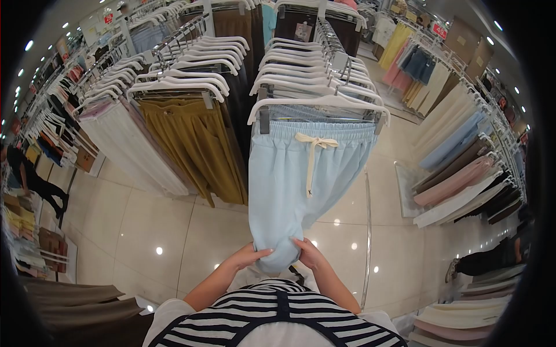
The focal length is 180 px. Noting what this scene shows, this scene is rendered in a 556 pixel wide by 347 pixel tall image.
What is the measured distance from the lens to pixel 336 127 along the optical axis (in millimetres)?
388

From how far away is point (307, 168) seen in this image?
0.431 m

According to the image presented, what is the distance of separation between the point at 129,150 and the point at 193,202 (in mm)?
804

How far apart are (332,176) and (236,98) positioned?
0.412m

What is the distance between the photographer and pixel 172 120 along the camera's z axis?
490mm

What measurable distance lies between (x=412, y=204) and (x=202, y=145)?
1962 mm

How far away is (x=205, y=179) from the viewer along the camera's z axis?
88.3 centimetres

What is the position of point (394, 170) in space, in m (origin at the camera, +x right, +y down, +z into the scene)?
(1.365, -0.043, 1.562)

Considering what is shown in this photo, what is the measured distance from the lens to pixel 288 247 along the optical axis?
1.508 feet

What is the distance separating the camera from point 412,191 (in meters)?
1.458

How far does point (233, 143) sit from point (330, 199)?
0.456 m

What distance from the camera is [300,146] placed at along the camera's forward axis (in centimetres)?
40.3

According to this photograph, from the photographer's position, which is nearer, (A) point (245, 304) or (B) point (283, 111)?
(A) point (245, 304)

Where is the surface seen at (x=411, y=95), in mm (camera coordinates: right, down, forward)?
(1937, -1073, 1632)

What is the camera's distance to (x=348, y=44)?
51.3cm

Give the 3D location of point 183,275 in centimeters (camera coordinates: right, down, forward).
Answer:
(-69.4, 82.8, 117.3)

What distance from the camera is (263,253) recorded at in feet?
1.482

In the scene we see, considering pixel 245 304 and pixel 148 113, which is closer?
pixel 245 304

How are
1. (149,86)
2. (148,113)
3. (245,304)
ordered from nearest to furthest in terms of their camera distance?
(245,304) < (149,86) < (148,113)

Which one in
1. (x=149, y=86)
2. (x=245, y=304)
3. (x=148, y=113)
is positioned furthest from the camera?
(x=148, y=113)

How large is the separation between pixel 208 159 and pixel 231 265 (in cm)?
40.9

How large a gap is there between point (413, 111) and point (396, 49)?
3.320 feet
